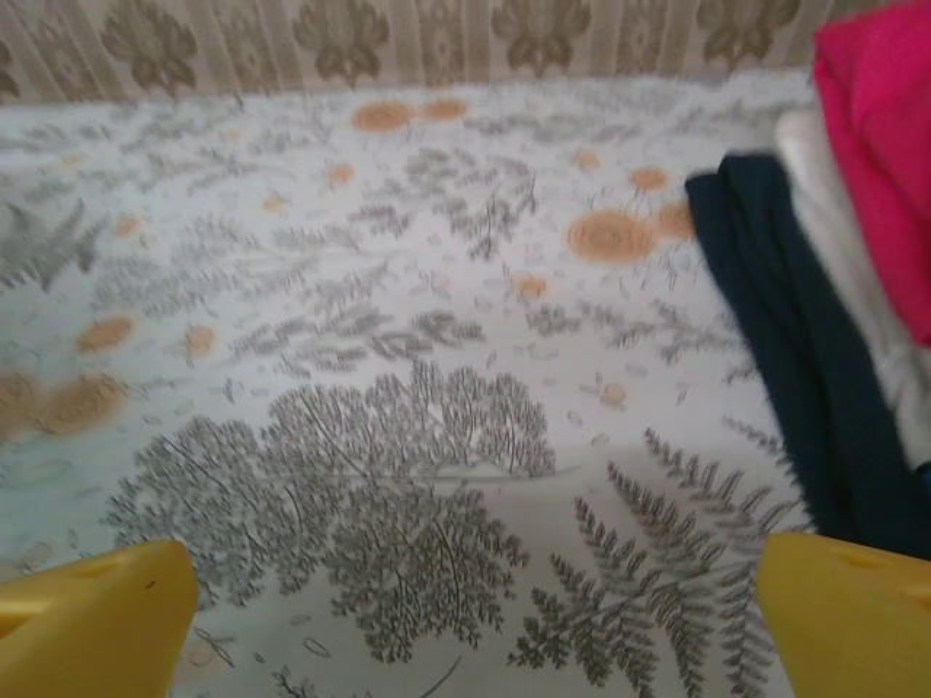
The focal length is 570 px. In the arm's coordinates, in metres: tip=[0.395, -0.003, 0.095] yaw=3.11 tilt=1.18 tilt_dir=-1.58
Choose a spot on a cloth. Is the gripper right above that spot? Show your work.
Cloth: pixel (864, 498)
Going straight down, the gripper lands at: (492, 682)
Gap right in the image ≈ 0.112 m
Gap up in the image ≈ 0.042 m
Image right, in the arm's axes = (cos(yaw), sin(yaw)) = (cos(3.11), sin(3.11)) = (-1.000, 0.032)
Image up, in the arm's axes = (-sin(yaw), cos(yaw)) = (-0.032, -1.000)
Move = gap right × image right + gap up × image up = 0.112 × (-1.000, 0.032) + 0.042 × (-0.032, -1.000) = (-0.113, -0.038) m
Goal = tip + move = (0.395, -0.003) + (-0.113, -0.038) = (0.282, -0.041) m
Distance to move = √((-0.113)² + (-0.038)²) = 0.119 m
Lined up (within 0.02 m)? 0.119 ≥ 0.02, so no
